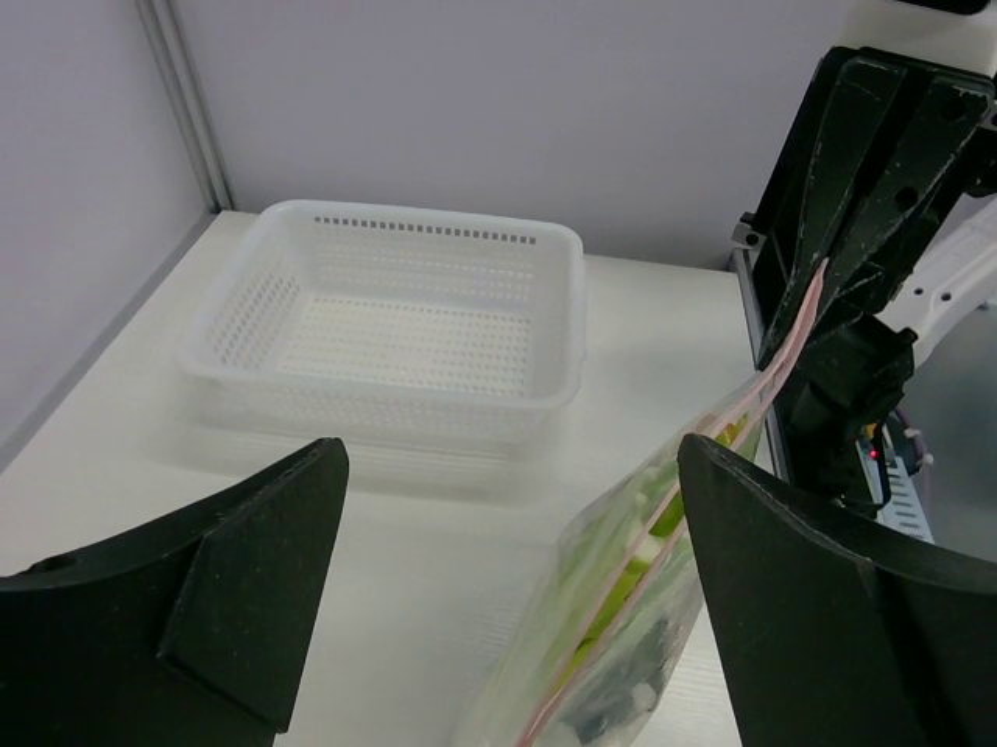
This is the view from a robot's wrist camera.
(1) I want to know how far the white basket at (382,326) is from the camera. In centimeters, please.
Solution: 69.6 cm
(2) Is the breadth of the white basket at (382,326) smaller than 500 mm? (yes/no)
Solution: Yes
